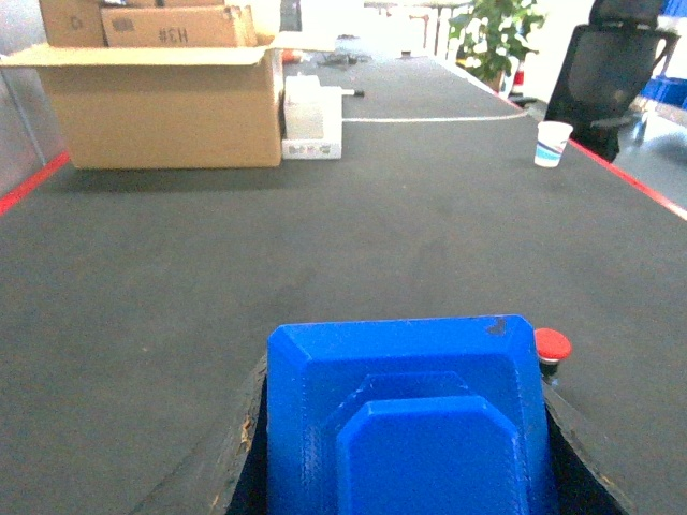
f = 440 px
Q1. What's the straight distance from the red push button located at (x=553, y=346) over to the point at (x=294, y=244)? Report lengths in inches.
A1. 17.3 in.

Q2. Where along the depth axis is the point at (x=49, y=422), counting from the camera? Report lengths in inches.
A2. 17.4 in.

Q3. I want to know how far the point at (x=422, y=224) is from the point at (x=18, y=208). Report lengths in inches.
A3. 30.0 in.

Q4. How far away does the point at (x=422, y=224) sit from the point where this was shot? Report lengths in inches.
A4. 31.1 in.

